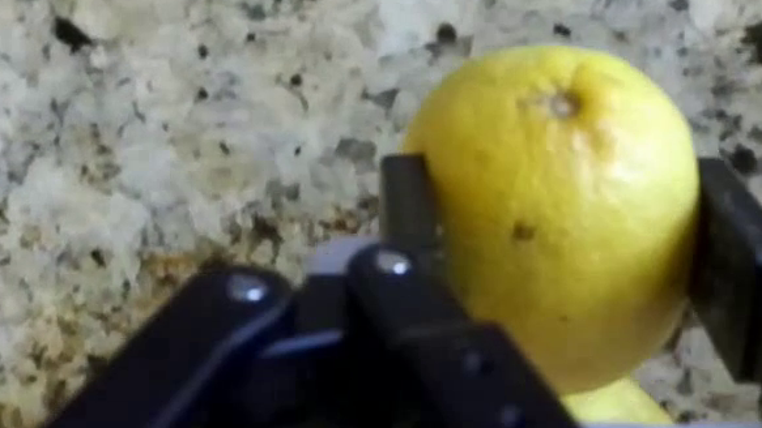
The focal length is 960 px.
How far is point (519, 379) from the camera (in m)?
0.095
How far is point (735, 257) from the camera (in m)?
0.142
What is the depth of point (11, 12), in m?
0.247
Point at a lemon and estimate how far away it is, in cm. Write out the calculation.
Location: (550, 135)
Endpoints: (516, 49), (626, 375)
Apparent size = √((626 - 516)² + (375 - 49)²) = 344 px
True size ≈ 5.9 cm
Distance from the camera = focal length · true size / apparent size = 960 · 5.9 / 344 = 16.5 cm
